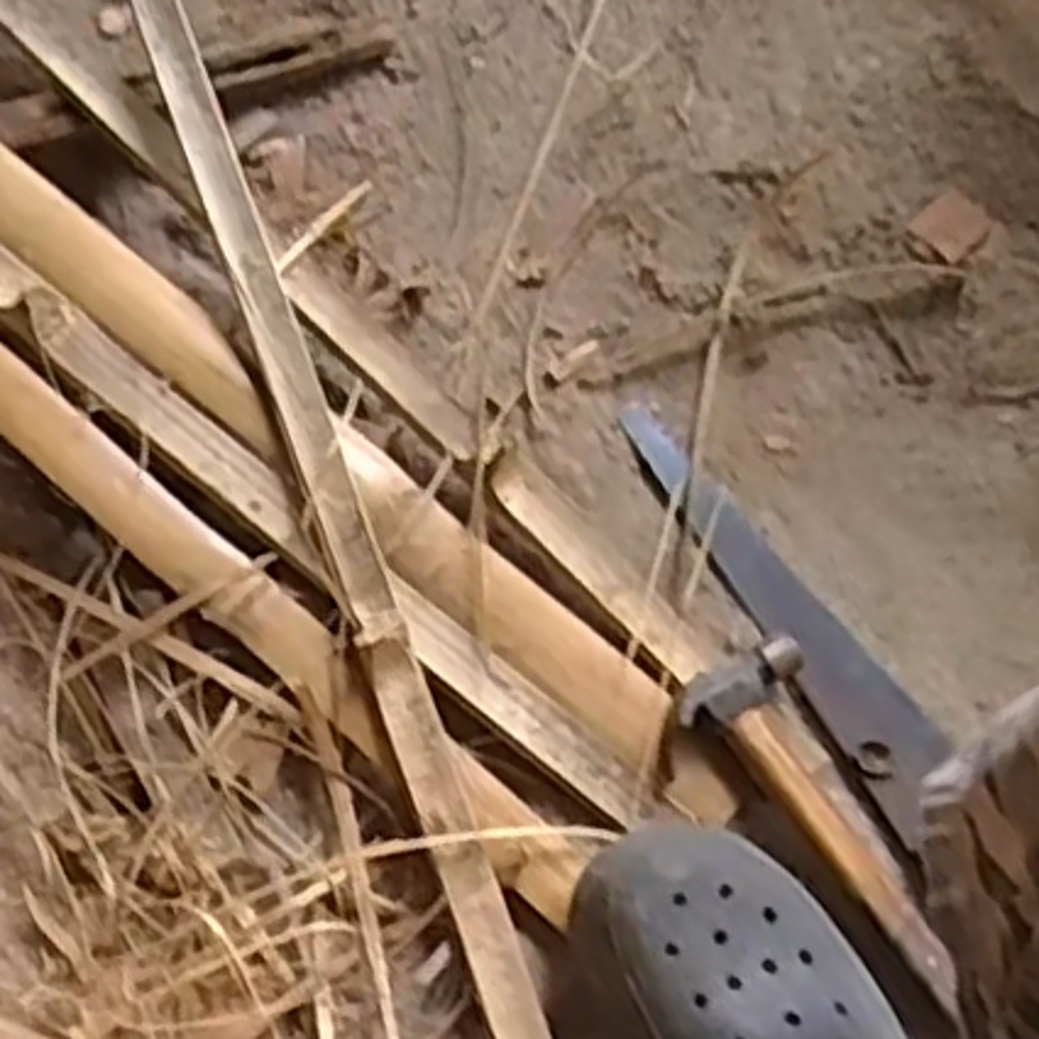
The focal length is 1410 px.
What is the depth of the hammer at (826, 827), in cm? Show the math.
Edges: (771, 640), (953, 1018)
Real size parallel to the image plane ≈ 21.3 cm
Size in the image = √((953 - 771)² + (1018 - 640)²) = 420 px
Depth = focal length × real size / size in the image = 1410 × 21.3 / 420 = 71.5 cm
